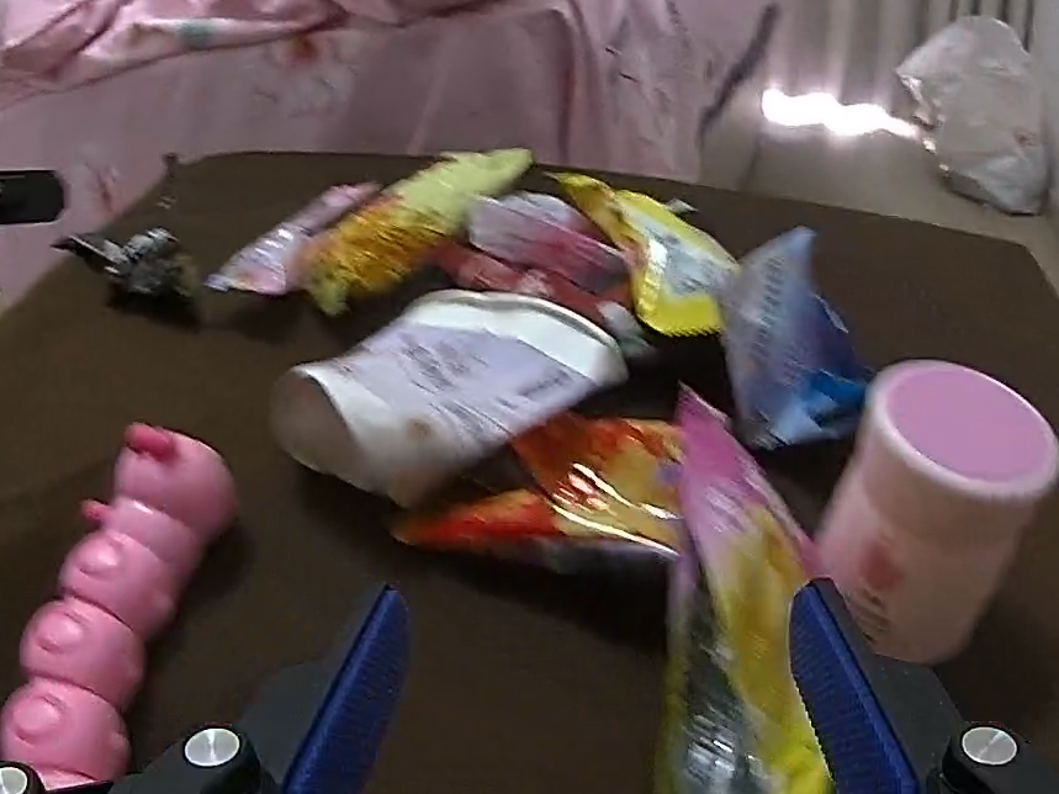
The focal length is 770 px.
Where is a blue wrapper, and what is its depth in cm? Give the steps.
Position in the image: (798, 375)
Opposite edges: (777, 238), (811, 440)
Size in the image = √((811 - 777)² + (440 - 238)²) = 205 px
Real size ≈ 6.8 cm
Depth = focal length · real size / size in the image = 770 · 6.8 / 205 = 25.5 cm
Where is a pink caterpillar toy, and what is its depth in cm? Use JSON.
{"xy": [127, 576], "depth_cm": 17.1}
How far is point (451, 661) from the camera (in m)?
0.19
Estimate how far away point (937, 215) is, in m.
1.54
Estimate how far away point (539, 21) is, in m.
0.47
